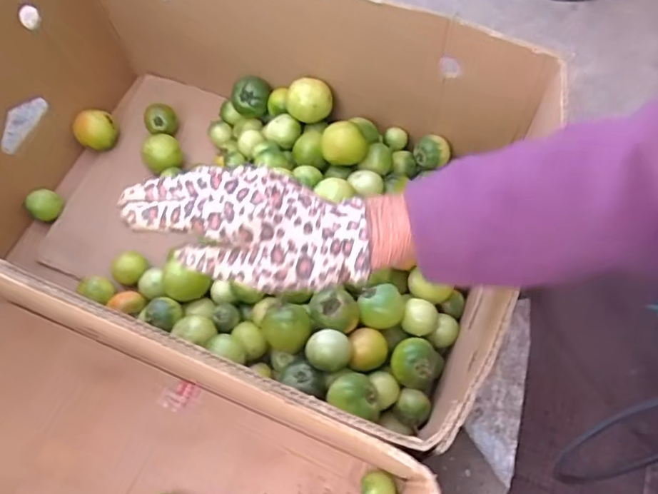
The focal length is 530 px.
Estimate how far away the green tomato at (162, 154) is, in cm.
64.3
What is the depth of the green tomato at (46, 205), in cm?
63.2
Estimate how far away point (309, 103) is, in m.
0.57
